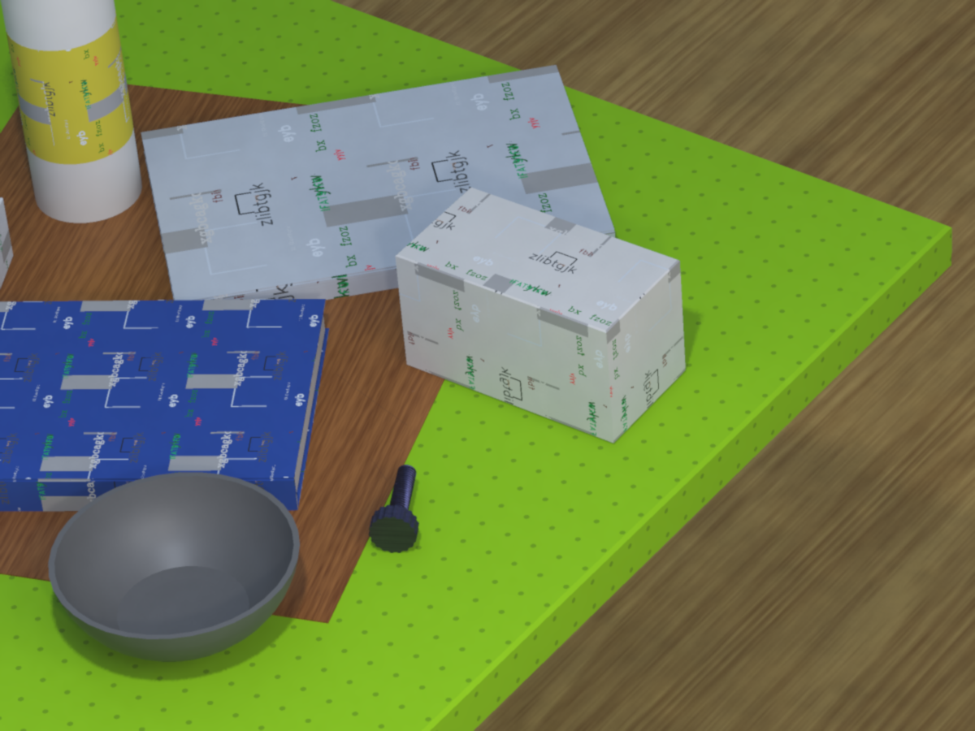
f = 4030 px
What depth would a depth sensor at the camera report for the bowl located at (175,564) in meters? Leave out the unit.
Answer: 1.99
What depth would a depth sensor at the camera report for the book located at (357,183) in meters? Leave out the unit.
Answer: 2.22
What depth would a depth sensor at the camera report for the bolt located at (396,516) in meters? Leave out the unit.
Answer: 1.98
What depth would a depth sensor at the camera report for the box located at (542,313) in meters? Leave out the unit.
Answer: 2.02
